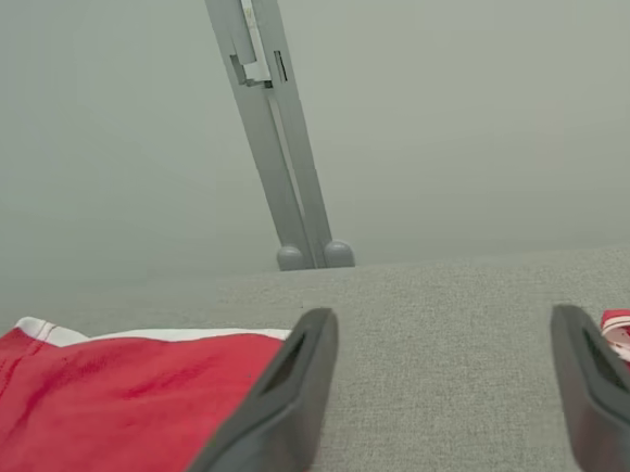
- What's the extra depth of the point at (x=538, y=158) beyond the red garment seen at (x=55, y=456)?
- 42.1 cm
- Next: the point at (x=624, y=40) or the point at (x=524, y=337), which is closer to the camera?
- the point at (x=524, y=337)
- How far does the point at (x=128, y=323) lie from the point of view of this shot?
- 45.0 cm
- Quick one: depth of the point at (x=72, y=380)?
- 28.7 cm
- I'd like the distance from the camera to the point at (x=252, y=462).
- 7.4 cm
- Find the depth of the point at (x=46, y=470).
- 24.1 cm
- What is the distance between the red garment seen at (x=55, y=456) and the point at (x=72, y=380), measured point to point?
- 4.7 cm
